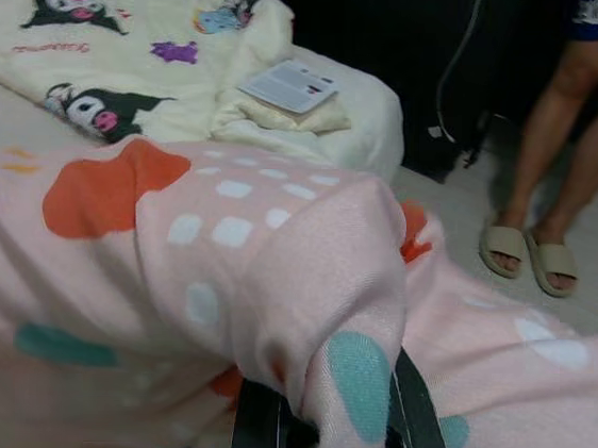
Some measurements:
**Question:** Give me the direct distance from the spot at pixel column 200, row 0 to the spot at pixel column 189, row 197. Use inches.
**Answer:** My estimate is 47.3 in.

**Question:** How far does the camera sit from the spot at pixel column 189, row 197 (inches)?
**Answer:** It's about 3.8 in away.

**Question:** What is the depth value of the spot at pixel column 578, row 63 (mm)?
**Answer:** Roughly 1152 mm.

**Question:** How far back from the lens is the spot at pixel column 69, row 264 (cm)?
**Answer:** About 10.0 cm.

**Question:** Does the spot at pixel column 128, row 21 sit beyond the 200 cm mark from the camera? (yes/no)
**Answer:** no

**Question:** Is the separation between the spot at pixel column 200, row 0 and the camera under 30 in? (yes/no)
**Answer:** no

